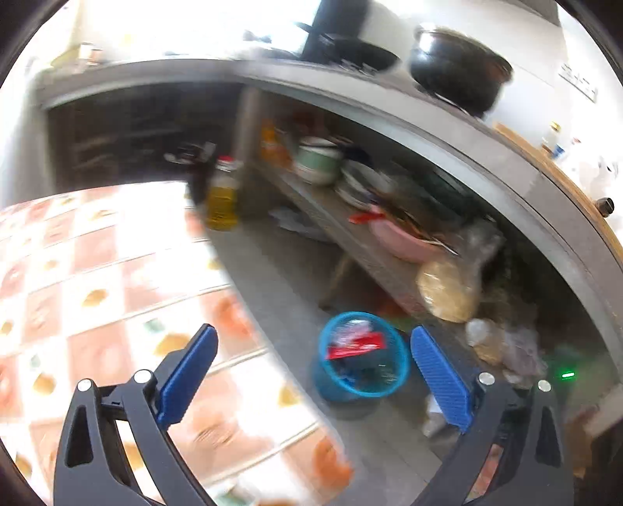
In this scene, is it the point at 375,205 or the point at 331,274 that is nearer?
the point at 375,205

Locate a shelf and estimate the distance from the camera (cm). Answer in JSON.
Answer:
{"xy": [351, 230], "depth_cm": 68.6}

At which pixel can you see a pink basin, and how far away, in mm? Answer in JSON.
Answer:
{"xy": [401, 243], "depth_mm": 591}

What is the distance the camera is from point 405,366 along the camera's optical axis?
0.57 metres

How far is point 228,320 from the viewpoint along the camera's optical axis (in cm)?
25.8

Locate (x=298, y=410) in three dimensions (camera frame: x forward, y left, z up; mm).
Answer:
(203, 13, -147)

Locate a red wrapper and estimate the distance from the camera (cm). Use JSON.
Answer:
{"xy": [356, 346], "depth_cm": 56.2}

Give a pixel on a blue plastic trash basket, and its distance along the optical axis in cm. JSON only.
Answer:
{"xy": [403, 360], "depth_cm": 58.4}

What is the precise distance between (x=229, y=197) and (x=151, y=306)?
0.87m

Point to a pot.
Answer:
(460,70)

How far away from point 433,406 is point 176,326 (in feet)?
2.42

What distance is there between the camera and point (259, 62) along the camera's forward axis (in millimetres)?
612

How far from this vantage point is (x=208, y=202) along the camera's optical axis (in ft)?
3.37

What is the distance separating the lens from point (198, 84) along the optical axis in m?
0.90

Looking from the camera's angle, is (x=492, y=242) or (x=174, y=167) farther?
(x=174, y=167)

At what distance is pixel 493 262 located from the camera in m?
0.61

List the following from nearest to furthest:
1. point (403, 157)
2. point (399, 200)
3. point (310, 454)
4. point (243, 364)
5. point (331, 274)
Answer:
1. point (310, 454)
2. point (243, 364)
3. point (399, 200)
4. point (403, 157)
5. point (331, 274)

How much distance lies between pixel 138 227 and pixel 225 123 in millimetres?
1199

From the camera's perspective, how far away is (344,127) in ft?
3.60

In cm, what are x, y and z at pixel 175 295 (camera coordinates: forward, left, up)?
(25.8, 16.8, -4.2)

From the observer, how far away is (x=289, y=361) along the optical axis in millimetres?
721

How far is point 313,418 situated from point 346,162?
782 millimetres

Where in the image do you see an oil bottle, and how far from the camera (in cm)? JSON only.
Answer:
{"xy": [221, 194], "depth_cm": 98.8}
